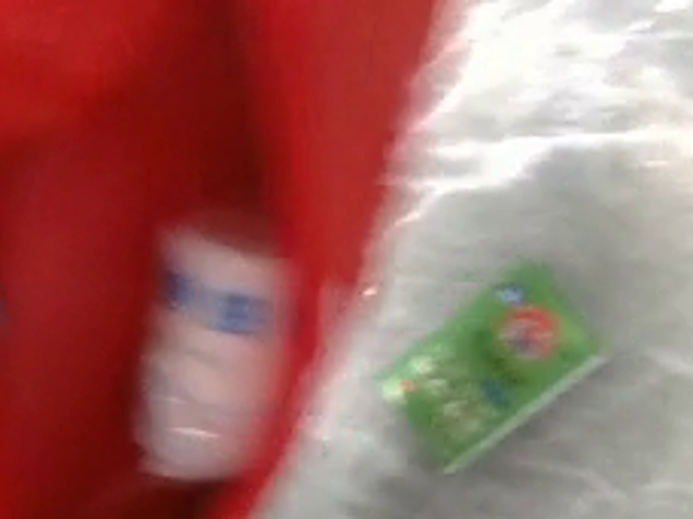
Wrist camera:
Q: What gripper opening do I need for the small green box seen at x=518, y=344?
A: Around 3.7 cm, I'd say.
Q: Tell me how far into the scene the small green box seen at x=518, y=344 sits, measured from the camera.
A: The depth is 34.1 cm.
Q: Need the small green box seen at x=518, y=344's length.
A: Approximately 5.7 cm.
